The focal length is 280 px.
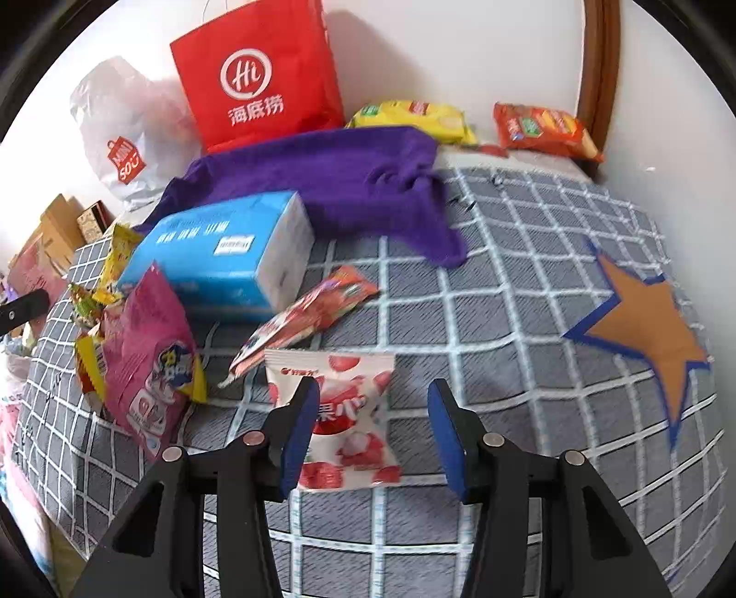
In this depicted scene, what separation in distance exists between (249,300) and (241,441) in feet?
0.367

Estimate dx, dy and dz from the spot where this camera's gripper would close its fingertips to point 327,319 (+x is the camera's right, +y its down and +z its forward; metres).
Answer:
(-0.031, -0.032, 0.049)

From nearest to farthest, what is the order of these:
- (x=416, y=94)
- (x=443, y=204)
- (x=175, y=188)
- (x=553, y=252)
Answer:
(x=553, y=252), (x=443, y=204), (x=175, y=188), (x=416, y=94)

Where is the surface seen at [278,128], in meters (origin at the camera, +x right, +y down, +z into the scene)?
(-0.143, -0.279, 0.344)

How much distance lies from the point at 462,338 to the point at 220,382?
16.1cm

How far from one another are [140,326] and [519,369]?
226 millimetres

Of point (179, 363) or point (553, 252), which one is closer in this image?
point (179, 363)

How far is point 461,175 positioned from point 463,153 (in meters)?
0.092

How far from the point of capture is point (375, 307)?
191 mm

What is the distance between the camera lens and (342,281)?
0.618ft

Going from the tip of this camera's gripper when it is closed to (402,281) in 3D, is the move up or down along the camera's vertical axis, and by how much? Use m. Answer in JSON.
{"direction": "up", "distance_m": 0.059}

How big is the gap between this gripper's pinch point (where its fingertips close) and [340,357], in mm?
27

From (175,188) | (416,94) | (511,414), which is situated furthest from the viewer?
(416,94)

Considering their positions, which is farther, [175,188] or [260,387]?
[175,188]

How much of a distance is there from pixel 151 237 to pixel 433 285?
0.242 m

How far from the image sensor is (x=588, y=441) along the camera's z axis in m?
0.114

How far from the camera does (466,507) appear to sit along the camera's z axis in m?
0.109

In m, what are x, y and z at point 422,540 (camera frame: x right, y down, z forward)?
(0.024, 0.111, 0.103)

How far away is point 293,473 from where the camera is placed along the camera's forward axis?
7.2cm

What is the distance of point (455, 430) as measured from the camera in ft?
0.262

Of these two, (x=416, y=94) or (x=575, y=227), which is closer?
(x=575, y=227)

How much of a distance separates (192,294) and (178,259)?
28 millimetres

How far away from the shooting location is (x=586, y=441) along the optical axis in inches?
4.49

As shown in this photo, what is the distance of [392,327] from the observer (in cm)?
17.9

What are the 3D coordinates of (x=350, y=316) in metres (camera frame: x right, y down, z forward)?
(-0.016, 0.002, 0.189)

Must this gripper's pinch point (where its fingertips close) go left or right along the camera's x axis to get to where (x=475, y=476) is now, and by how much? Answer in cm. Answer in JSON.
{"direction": "right", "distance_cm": 2.7}

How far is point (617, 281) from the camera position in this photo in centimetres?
17.9
